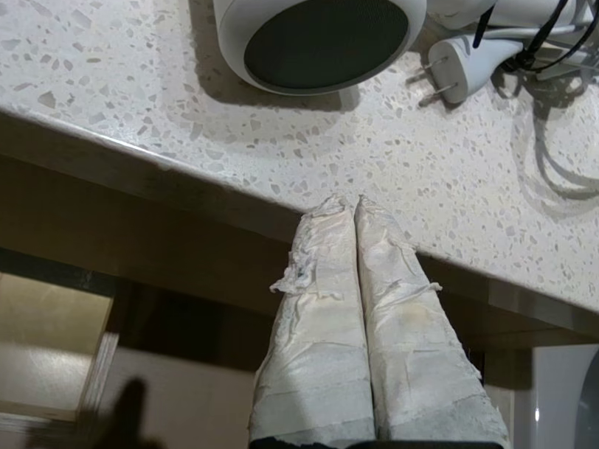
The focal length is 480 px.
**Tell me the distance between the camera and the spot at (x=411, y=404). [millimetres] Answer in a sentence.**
From the lens, the spot at (x=411, y=404) is about 75 mm away.

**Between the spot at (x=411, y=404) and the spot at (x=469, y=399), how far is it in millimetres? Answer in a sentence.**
A straight line from the spot at (x=469, y=399) to the spot at (x=411, y=404) would be 10 mm long.

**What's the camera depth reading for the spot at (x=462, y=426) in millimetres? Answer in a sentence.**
Judging by eye, the spot at (x=462, y=426) is 73 mm from the camera.

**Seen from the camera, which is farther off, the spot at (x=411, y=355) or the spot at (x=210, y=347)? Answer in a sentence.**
Of the two, the spot at (x=411, y=355) and the spot at (x=210, y=347), the farther is the spot at (x=210, y=347).

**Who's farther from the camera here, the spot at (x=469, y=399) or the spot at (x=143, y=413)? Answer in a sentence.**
Of the spot at (x=469, y=399) and the spot at (x=143, y=413), the one with the larger depth is the spot at (x=143, y=413).

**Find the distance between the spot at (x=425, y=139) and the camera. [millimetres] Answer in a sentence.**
The camera is separated from the spot at (x=425, y=139) by 218 mm.

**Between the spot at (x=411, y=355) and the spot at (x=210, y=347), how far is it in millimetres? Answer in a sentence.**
The Euclidean distance from the spot at (x=210, y=347) to the spot at (x=411, y=355) measures 703 mm.

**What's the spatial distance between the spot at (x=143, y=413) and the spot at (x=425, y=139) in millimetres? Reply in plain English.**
Straight-line distance, the spot at (x=143, y=413) to the spot at (x=425, y=139): 623 mm.

